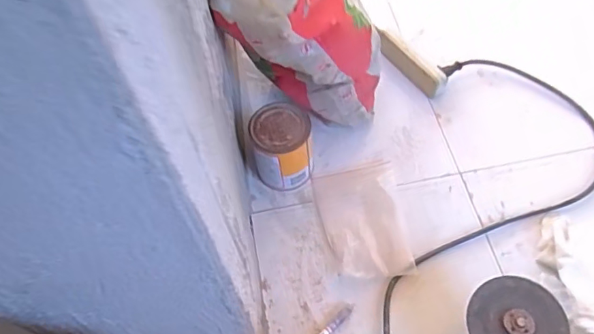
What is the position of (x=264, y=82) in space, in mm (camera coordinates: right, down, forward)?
(-72, -190, 1131)

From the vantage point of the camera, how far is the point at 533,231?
0.681 meters

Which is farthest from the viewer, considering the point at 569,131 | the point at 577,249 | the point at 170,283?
the point at 569,131

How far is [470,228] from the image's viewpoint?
68.5 cm

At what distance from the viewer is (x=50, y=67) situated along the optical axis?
17.5 cm

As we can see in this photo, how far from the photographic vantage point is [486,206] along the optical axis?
2.314 ft

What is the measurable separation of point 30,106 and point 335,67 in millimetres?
523

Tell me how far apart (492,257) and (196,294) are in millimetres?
440

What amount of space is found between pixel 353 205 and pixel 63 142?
1.746 ft

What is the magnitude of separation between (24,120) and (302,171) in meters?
0.526

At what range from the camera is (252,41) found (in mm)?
595

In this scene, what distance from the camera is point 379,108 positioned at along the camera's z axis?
31.16 inches

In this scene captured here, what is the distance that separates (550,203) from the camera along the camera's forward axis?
69.5 centimetres

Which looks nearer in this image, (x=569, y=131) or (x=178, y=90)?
(x=178, y=90)

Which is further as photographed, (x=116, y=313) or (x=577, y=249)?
(x=577, y=249)

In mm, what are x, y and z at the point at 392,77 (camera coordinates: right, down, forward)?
(156, -146, 824)

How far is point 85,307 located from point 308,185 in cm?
41.0

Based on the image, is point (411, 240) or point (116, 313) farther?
point (411, 240)

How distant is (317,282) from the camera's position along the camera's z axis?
65.6 cm

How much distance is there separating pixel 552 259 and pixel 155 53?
23.32 inches

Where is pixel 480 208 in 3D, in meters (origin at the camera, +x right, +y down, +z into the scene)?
(0.256, 0.057, 0.705)

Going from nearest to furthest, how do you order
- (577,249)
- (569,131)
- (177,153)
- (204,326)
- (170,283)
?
(177,153), (170,283), (204,326), (577,249), (569,131)

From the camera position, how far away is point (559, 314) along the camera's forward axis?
529mm
